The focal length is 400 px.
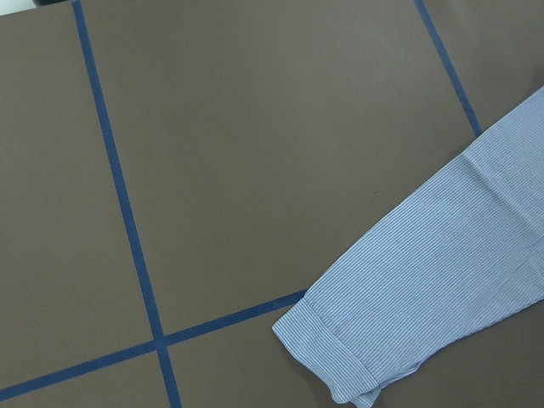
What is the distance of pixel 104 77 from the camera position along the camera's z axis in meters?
0.437

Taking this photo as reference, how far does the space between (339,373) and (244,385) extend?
0.091 meters

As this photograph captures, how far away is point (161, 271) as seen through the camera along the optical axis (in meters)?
0.394

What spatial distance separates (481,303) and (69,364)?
411 millimetres

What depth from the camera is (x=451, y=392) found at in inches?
15.28

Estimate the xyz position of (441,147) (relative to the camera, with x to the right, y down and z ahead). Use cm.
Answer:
(19.2, -6.7, 44.9)

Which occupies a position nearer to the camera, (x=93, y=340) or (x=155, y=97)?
(x=93, y=340)

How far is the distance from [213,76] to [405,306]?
1.062ft

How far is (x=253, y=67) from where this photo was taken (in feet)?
1.488

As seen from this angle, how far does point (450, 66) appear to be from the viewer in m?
0.474

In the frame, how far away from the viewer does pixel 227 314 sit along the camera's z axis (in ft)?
1.277

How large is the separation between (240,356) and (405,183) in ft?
0.825

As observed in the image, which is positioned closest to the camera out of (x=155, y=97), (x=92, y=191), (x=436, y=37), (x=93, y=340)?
(x=93, y=340)

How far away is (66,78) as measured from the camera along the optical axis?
0.434 m

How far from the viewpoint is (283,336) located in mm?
384

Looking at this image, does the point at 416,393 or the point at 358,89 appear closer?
the point at 416,393

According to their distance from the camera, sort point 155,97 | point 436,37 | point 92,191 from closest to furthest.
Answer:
point 92,191 → point 155,97 → point 436,37

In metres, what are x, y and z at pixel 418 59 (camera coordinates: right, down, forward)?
(0.175, -0.176, 0.473)

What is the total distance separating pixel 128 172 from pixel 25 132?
119 mm

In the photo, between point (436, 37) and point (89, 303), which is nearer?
point (89, 303)

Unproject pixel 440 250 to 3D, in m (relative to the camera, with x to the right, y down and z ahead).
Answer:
(0.178, 0.047, 0.418)

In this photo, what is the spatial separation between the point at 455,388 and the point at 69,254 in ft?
1.324

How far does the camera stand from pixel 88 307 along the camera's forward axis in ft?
1.250
